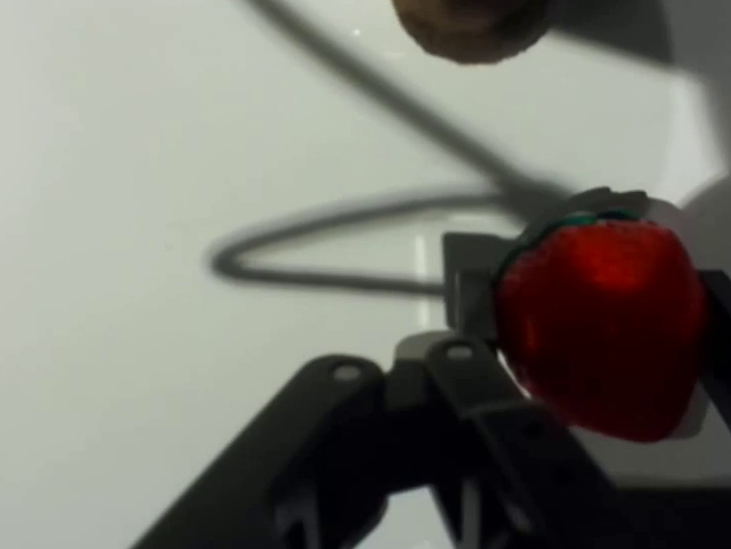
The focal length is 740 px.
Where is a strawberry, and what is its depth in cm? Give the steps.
Pixel: (605, 339)
Opposite edges: (587, 429), (611, 218)
Size in the image = √((611 − 587)² + (429 − 218)²) = 212 px
Actual size ≈ 4.3 cm
Distance from the camera = focal length × actual size / size in the image = 740 × 4.3 / 212 = 15.0 cm
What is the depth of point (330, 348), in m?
0.206
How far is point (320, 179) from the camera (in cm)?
18.4
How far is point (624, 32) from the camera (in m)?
0.158
